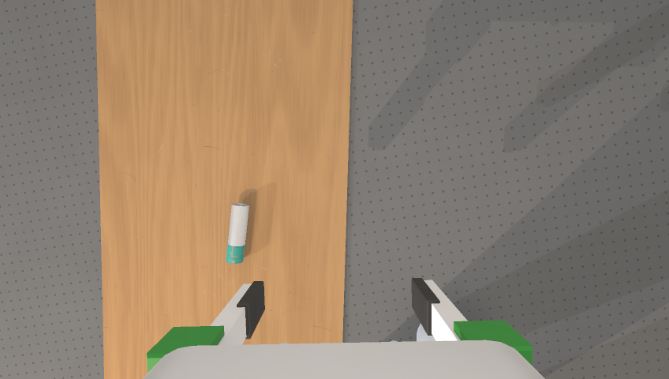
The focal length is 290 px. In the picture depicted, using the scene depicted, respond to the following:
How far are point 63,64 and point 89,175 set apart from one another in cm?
10.2

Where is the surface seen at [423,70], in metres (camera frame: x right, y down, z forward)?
(0.075, -0.100, 0.242)

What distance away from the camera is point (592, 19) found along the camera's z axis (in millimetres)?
233

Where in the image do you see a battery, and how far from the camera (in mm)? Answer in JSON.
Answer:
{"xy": [237, 233], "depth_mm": 241}

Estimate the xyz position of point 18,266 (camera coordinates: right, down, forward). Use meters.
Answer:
(-0.299, 0.073, 0.270)

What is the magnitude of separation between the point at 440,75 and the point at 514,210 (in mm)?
131

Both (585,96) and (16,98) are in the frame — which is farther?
(16,98)

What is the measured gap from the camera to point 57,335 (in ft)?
0.894

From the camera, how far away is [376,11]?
0.790ft

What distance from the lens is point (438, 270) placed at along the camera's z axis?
25.1 centimetres

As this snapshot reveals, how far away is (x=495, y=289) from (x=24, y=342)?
444 mm

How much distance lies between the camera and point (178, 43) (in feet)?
0.813

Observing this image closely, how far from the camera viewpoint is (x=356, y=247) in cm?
25.3

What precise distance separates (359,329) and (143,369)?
8.12 inches

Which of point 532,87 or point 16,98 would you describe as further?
point 16,98

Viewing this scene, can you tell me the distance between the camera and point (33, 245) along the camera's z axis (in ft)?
0.880

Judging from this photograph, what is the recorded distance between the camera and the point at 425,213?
24.9 centimetres
